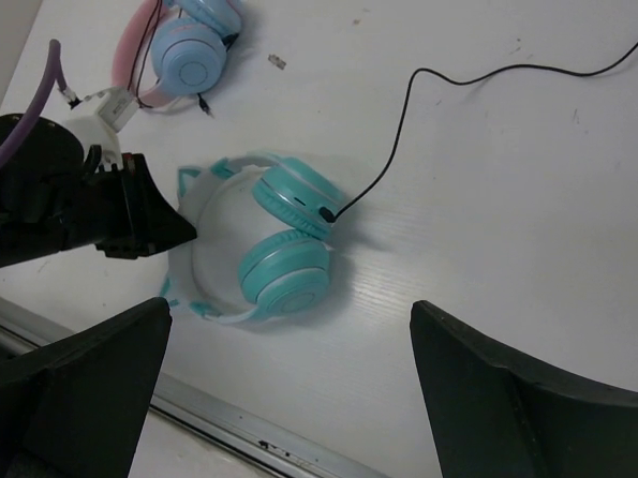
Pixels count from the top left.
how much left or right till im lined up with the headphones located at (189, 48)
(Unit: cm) left: 12.5
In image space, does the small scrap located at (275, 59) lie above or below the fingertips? Above.
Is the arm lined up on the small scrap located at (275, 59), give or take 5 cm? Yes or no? No.
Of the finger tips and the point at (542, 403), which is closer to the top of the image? The finger tips.
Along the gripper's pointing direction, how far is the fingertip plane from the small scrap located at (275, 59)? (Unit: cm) 41.7
